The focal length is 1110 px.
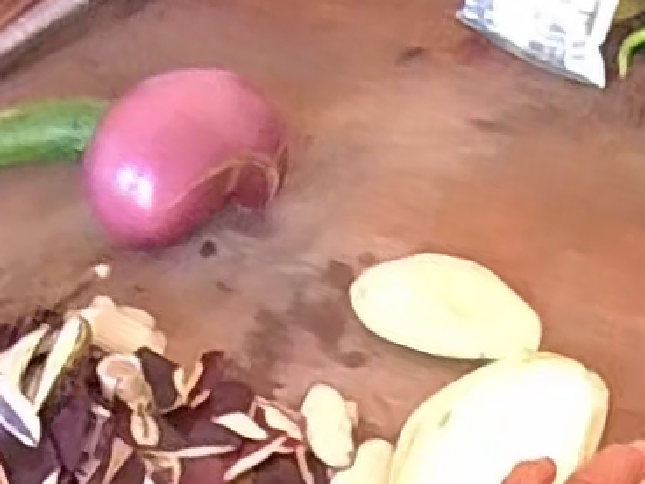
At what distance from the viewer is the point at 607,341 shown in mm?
530

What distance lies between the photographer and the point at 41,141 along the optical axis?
2.106ft

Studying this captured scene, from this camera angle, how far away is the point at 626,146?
2.041 ft

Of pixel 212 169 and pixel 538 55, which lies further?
pixel 538 55

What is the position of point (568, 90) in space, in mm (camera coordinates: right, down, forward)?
(145, -89, 657)

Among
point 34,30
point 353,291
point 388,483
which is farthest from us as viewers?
point 34,30

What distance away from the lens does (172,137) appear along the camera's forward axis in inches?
22.32

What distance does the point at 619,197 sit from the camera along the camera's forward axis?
23.56 inches

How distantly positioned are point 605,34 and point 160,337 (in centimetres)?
30.6

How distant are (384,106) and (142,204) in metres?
0.164

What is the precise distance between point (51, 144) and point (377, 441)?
0.271 metres

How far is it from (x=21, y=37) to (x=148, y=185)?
0.660 feet

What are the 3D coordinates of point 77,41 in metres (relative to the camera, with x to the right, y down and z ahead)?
(-0.164, -0.134, 0.738)

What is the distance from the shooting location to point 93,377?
52.9 centimetres

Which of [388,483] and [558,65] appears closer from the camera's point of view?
[388,483]

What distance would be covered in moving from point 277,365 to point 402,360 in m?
0.061

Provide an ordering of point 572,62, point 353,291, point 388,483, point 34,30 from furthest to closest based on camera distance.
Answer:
point 34,30 > point 572,62 > point 353,291 > point 388,483

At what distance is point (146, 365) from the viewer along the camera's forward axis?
54.6 cm

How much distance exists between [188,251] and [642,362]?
9.61 inches

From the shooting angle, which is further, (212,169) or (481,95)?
(481,95)

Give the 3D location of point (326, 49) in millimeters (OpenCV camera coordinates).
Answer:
(3, -120, 693)

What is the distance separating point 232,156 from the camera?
0.580 metres

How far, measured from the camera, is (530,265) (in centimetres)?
56.9
